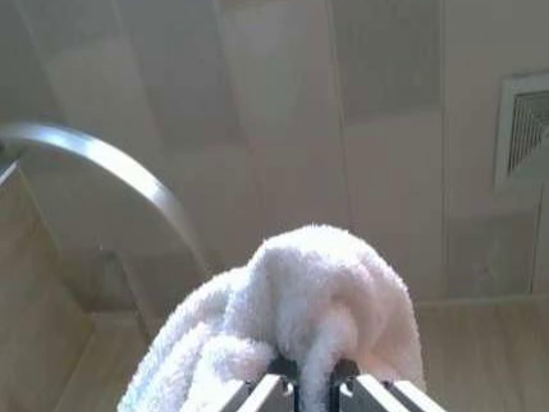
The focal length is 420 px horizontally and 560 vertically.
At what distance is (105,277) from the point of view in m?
1.35

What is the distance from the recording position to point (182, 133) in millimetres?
1357

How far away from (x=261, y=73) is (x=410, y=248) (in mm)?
661

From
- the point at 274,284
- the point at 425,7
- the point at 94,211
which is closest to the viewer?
the point at 274,284

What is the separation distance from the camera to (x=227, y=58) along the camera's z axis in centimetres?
123.6

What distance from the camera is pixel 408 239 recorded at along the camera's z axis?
4.551 ft

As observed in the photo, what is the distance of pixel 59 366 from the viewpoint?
159.9cm

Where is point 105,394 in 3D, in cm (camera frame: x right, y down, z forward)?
(-63.2, 53.1, 155.6)

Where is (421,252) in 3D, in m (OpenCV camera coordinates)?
(0.504, 0.119, 1.398)

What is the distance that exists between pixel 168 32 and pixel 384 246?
2.784ft

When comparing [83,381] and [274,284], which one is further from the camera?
[83,381]

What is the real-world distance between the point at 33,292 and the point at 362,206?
119.6cm

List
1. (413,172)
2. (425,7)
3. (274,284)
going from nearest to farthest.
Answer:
1. (274,284)
2. (425,7)
3. (413,172)

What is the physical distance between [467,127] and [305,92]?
0.48 m

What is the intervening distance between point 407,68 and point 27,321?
1421mm

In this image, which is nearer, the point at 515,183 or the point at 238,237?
the point at 515,183

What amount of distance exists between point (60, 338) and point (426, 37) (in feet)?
4.98

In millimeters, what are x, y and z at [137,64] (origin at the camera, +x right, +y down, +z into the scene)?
(-410, -318, 1288)

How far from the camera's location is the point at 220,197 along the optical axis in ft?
4.70

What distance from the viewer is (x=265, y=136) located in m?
1.32

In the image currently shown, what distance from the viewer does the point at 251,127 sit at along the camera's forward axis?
1.31 m

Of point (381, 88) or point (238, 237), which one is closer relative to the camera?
point (381, 88)

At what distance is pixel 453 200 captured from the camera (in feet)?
4.28
